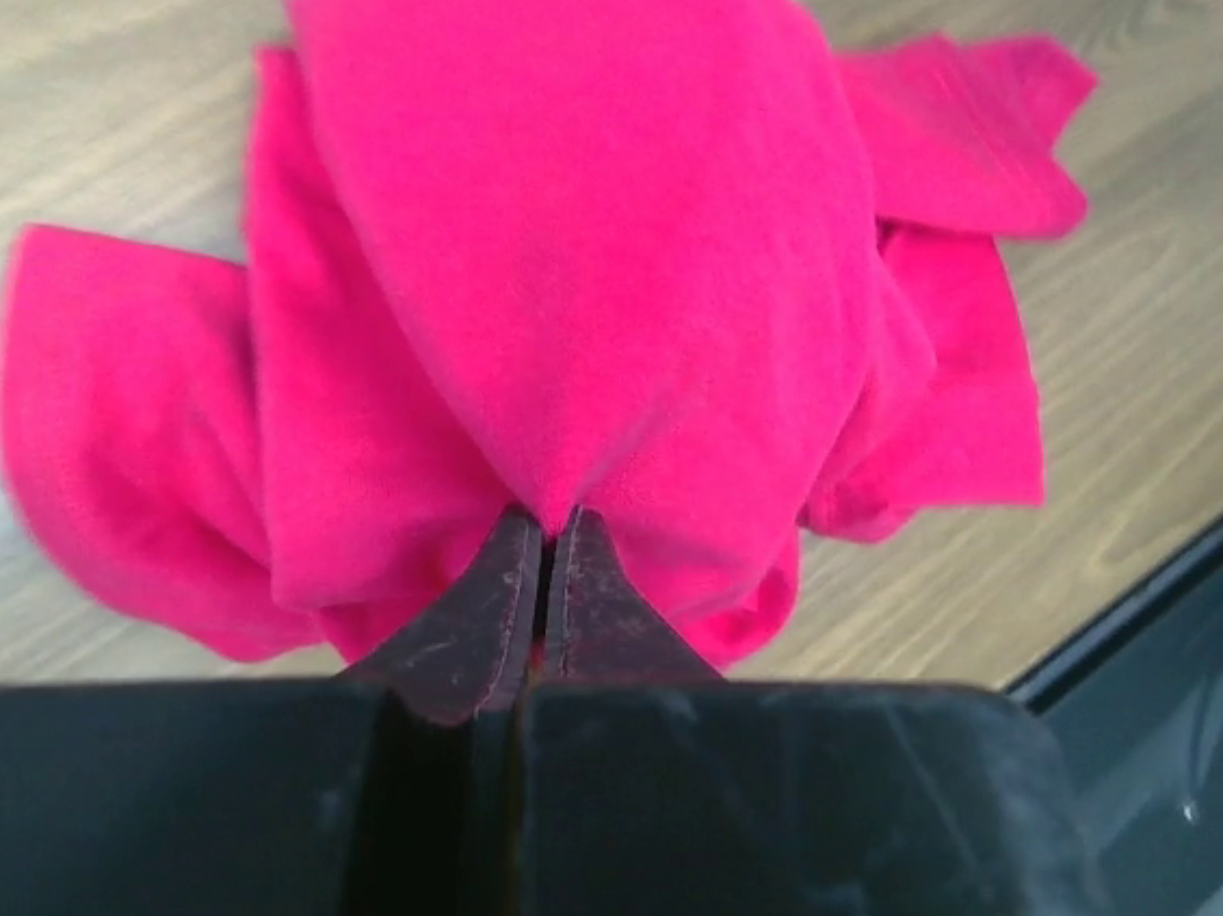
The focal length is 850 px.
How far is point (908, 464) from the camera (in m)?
0.231
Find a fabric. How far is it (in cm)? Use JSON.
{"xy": [639, 256], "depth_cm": 16.4}
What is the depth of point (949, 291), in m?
0.244
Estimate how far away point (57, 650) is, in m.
0.223
